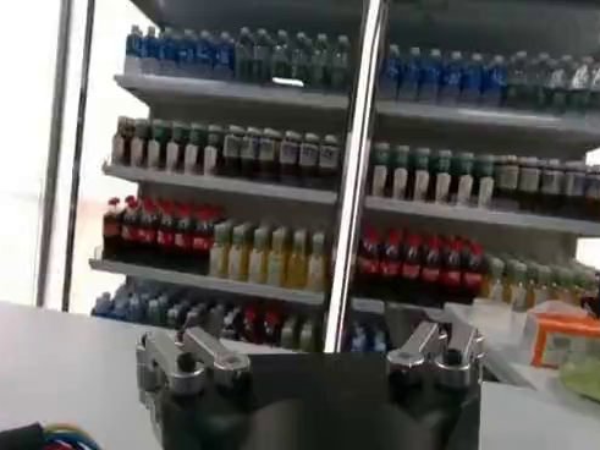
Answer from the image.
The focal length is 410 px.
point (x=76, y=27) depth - 2.11 meters
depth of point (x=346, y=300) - 1.30 meters
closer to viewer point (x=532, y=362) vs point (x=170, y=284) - Point (x=532, y=362)
